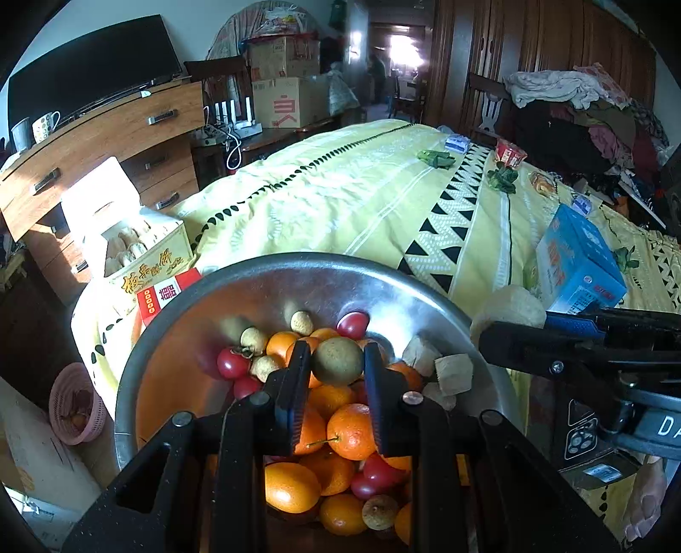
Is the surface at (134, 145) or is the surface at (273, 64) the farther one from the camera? surface at (273, 64)
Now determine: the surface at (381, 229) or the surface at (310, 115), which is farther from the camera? surface at (310, 115)
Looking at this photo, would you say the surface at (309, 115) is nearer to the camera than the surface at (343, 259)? no
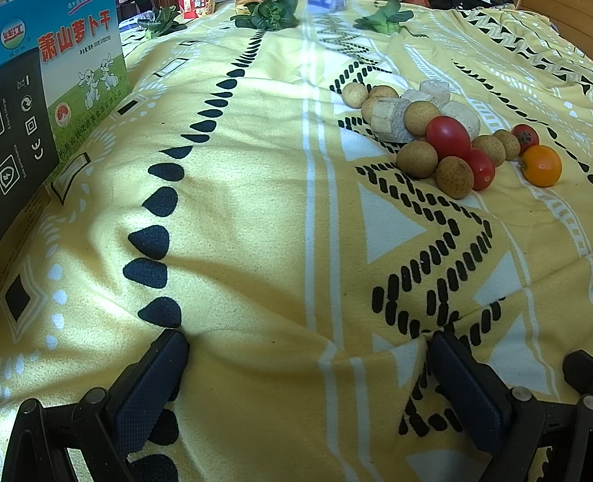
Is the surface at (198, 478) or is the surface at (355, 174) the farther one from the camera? surface at (355, 174)
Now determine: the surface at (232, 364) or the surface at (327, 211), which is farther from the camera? surface at (327, 211)
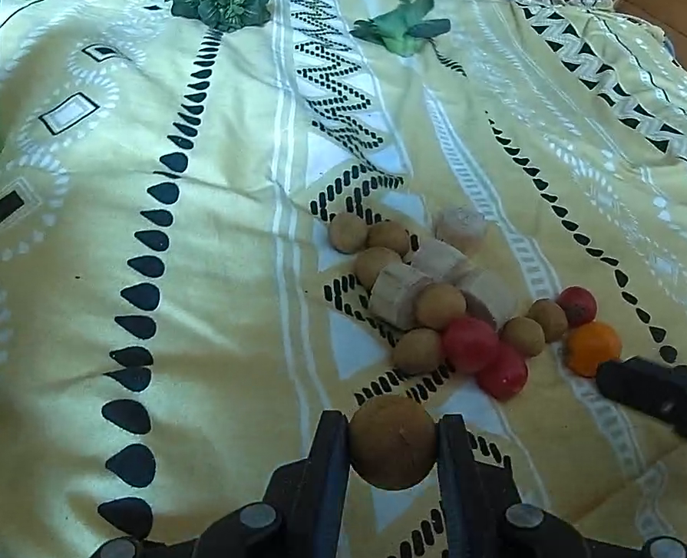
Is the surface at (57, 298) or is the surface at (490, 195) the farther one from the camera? surface at (490, 195)
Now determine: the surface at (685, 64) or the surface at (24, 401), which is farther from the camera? surface at (685, 64)
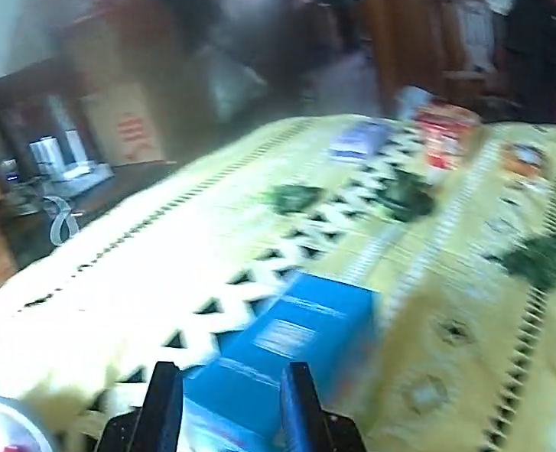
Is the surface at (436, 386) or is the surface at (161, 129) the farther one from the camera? surface at (161, 129)
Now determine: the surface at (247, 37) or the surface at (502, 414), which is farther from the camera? surface at (247, 37)
